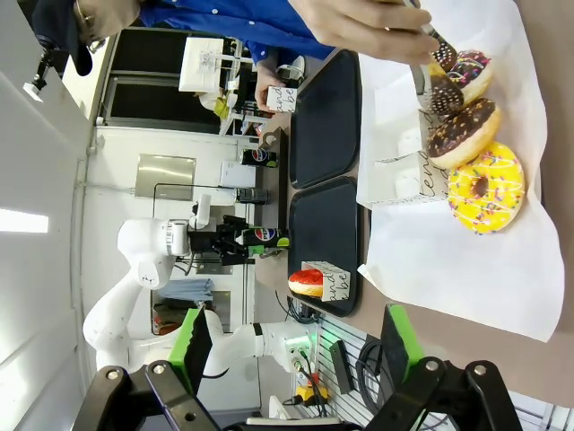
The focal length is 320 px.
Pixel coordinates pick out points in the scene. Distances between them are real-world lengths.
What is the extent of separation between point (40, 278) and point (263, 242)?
3.26 metres

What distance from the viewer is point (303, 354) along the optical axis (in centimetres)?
104.5

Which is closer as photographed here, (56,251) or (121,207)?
(56,251)

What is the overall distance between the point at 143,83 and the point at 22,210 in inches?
102.92

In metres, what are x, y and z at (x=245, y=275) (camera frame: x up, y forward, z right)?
(-0.730, 4.384, -0.580)

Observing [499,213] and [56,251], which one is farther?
[56,251]

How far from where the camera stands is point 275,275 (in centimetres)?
97.3

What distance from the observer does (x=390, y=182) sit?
0.40 metres

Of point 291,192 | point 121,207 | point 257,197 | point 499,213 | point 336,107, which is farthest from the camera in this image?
point 121,207

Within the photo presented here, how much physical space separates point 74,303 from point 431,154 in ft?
14.59

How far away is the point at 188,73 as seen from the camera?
2.74m

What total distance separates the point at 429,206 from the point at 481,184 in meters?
0.11

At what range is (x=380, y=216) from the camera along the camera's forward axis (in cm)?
46.5

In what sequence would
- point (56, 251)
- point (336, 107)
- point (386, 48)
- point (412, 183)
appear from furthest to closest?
point (56, 251) > point (336, 107) > point (412, 183) > point (386, 48)

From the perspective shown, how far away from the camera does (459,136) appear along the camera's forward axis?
271 mm

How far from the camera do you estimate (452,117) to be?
0.955 feet

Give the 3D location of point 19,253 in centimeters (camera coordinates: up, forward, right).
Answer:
(-29.9, 229.5, -252.4)

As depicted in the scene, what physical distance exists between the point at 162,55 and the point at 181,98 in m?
0.81

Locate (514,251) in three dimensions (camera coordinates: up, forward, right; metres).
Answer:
(-0.029, 0.259, 0.219)

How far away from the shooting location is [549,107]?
8.93 inches

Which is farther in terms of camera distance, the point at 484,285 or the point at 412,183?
the point at 412,183

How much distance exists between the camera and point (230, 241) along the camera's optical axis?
73.8cm

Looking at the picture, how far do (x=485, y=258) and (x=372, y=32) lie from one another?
0.24 meters
